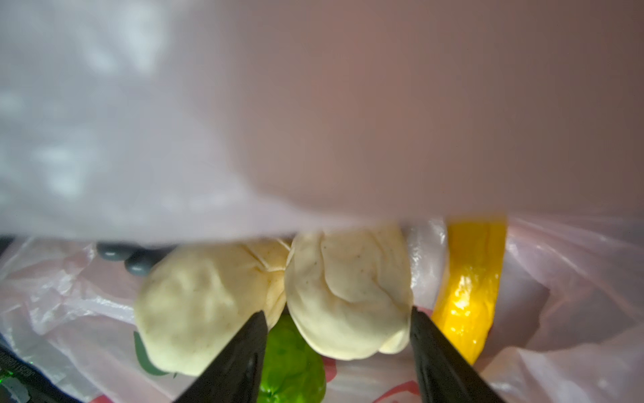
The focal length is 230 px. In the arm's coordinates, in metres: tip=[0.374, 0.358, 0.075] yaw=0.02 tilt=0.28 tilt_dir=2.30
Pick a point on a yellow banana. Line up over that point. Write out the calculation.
Yellow banana: pixel (470, 289)
Where the gripper would land: (333, 323)
Error right in the picture ≈ 0.063 m
Error up in the picture ≈ 0.002 m
Picture right, in the arm's axes = (cos(yaw), sin(yaw)) = (cos(0.02), sin(0.02)) = (1.000, 0.020)
Picture up, in the arm's axes = (-sin(yaw), cos(yaw)) = (-0.020, 1.000)
Move = error right × picture right + error up × picture up = 0.063 × (1.000, 0.020) + 0.002 × (-0.020, 1.000) = (0.063, 0.003) m
New position = tip + move = (0.374, 0.358) + (0.063, 0.003) = (0.437, 0.361) m
Length of the move = √(0.063² + 0.003²) = 0.063 m
Already lined up (within 0.02 m)? 0.063 ≥ 0.02, so no
